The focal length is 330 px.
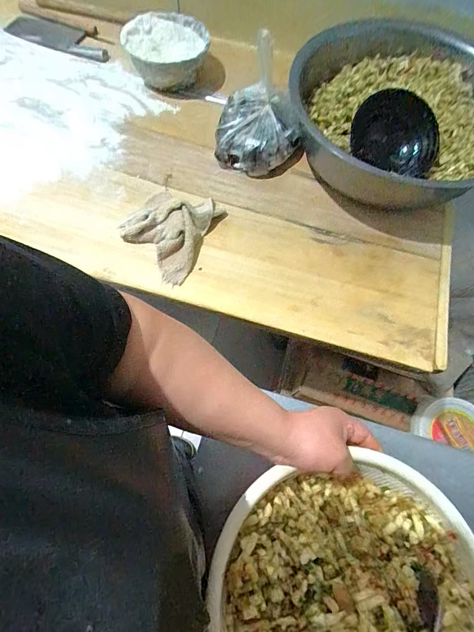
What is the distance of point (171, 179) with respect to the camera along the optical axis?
0.796 meters

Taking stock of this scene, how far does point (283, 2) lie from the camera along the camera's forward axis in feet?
2.167

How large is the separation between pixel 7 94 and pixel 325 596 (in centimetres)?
124.2

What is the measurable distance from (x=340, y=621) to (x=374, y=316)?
1.587 feet

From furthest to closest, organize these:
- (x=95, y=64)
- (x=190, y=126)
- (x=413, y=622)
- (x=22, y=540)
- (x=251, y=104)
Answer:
(x=95, y=64) > (x=190, y=126) > (x=251, y=104) > (x=413, y=622) > (x=22, y=540)

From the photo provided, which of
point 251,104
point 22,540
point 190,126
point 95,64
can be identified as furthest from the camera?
point 95,64

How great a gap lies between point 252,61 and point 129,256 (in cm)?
57.8

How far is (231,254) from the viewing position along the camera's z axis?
2.316 ft

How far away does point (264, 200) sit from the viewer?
2.446 ft

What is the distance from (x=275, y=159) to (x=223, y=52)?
0.917 ft

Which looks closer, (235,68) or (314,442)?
(314,442)

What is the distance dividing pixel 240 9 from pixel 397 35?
0.352 metres

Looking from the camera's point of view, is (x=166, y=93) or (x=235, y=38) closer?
(x=235, y=38)

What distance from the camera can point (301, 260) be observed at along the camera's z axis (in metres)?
0.691

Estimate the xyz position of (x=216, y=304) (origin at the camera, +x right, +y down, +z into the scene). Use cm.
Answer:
(-4.2, -2.2, 66.1)

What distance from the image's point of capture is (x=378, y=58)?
28.42 inches

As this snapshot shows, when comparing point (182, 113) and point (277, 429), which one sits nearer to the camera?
point (277, 429)

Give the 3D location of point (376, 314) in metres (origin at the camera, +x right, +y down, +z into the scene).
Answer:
(0.275, -0.002, 0.656)

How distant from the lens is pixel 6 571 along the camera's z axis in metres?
0.250

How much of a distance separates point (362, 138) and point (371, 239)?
22.2 centimetres

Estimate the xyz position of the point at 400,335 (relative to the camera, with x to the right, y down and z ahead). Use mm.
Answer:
(316, 37, 642)

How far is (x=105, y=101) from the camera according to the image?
0.895 meters

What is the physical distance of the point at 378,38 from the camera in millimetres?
695
